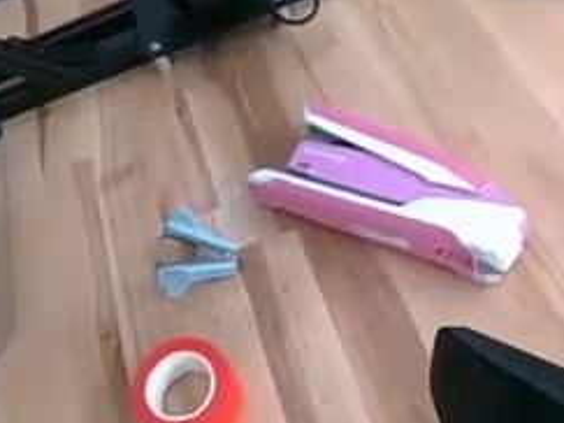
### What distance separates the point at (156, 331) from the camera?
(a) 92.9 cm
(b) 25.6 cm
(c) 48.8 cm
(c) 48.8 cm

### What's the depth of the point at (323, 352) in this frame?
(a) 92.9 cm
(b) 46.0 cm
(b) 46.0 cm

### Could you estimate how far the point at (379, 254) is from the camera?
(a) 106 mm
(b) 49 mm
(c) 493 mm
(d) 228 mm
(c) 493 mm

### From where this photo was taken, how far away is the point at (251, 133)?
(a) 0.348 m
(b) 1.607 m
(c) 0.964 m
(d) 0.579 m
(d) 0.579 m

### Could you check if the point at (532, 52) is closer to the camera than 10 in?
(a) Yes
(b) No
(b) No

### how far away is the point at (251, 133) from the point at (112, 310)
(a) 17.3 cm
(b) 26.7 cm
(a) 17.3 cm

